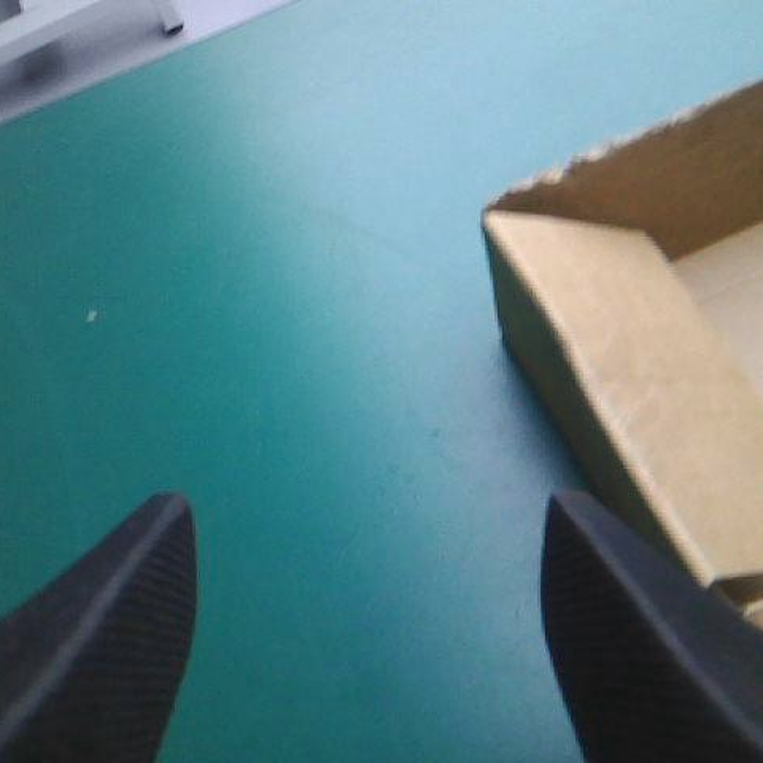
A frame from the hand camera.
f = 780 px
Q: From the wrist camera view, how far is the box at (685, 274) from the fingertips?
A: ~36.1 cm
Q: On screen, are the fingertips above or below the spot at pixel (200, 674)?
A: above
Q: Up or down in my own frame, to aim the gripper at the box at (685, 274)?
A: down
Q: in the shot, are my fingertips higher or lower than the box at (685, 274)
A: lower
